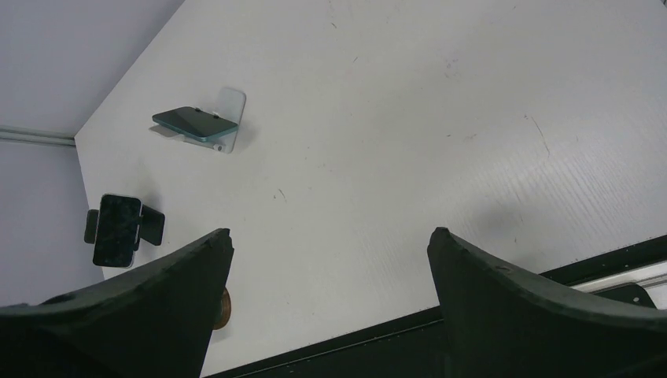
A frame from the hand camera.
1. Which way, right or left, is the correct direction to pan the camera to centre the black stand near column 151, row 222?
Left.
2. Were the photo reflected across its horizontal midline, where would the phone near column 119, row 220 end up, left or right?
Left.
